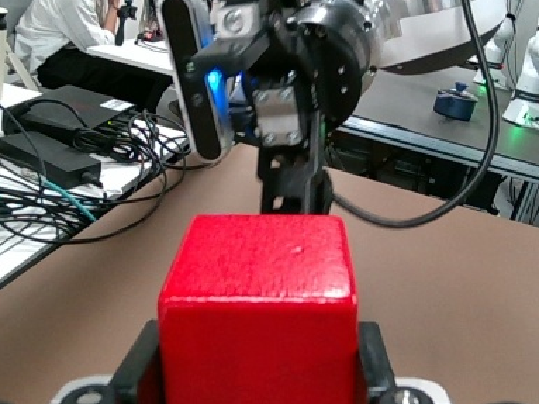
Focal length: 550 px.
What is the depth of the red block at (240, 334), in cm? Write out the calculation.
Real size ≈ 4.8 cm
Opposite edges: (159, 334), (358, 334)
Size in the image = 358 - 159 = 199 px
Distance = focal length * real size / size in the image = 550 * 4.8 / 199 = 13.3 cm
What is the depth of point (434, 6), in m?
0.383
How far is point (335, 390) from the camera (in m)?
0.135
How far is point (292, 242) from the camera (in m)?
0.157
